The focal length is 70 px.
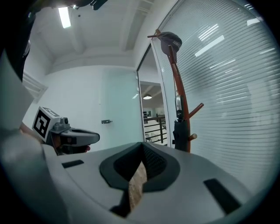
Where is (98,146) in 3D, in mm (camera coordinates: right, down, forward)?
(-870, 727, 1093)

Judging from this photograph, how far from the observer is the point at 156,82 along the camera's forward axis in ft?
6.80

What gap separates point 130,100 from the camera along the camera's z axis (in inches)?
57.42

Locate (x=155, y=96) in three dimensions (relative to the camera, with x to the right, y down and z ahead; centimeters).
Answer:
(80.3, -81.7, 380.3)

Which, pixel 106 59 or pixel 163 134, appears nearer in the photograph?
pixel 106 59

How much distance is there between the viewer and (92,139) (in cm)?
15.4

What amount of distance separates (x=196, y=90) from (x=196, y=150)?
0.45 m

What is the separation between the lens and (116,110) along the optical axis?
1313 millimetres

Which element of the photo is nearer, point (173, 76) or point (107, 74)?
point (173, 76)

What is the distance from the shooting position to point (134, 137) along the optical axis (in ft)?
4.51

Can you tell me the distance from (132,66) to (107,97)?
1.11 meters

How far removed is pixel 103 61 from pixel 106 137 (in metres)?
1.88

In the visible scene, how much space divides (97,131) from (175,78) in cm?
145.1

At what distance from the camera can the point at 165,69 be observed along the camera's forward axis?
65.5 centimetres

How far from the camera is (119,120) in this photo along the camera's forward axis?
1301 mm

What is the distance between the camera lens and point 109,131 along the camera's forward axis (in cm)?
120.2

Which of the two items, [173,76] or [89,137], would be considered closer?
[89,137]
